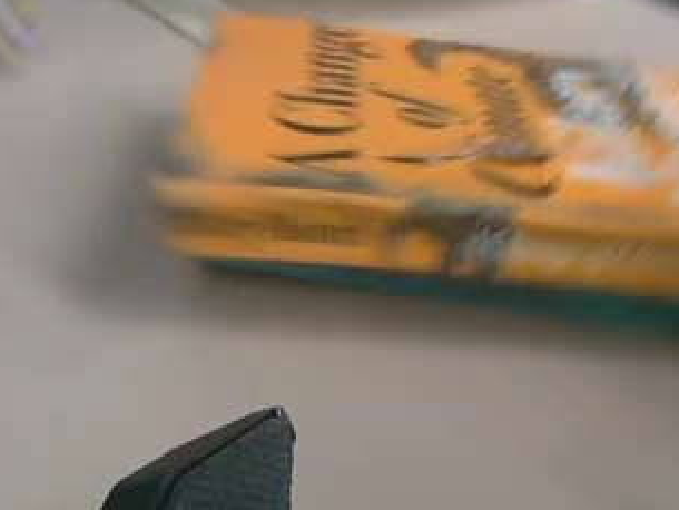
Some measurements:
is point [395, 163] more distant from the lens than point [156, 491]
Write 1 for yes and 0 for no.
1
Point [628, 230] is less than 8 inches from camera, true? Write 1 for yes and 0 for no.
0
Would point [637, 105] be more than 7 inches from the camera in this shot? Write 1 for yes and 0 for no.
1
